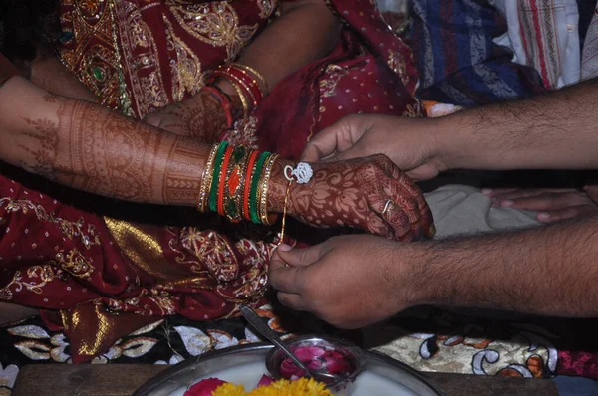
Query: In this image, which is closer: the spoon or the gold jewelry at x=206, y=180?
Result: the spoon
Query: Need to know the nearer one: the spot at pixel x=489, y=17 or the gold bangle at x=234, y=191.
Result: the gold bangle at x=234, y=191
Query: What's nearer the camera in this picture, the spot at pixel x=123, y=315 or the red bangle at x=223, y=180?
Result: the red bangle at x=223, y=180
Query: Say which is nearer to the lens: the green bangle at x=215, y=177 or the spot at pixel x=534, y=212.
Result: the green bangle at x=215, y=177
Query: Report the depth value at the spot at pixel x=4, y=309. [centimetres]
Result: about 113.5 centimeters
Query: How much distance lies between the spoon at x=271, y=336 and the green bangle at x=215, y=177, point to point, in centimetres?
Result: about 21.1 centimeters
